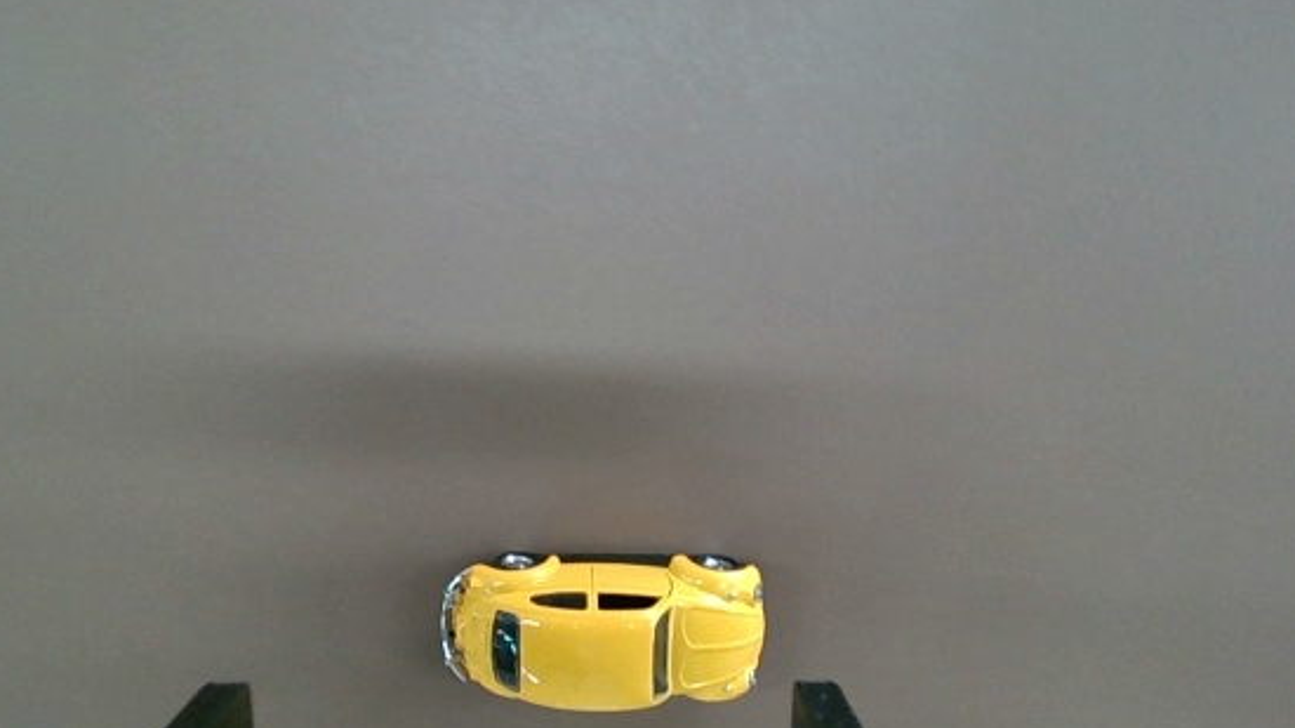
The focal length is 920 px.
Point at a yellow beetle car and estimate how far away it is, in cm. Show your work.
Position in the image: (552, 630)
Opposite edges: (441, 630), (763, 634)
Size in the image = √((763 - 441)² + (634 - 630)²) = 322 px
Physical size ≈ 11.0 cm
Distance = focal length · physical size / size in the image = 920 · 11.0 / 322 = 31.4 cm
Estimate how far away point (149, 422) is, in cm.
30.9
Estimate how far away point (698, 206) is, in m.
0.298
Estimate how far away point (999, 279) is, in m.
0.303
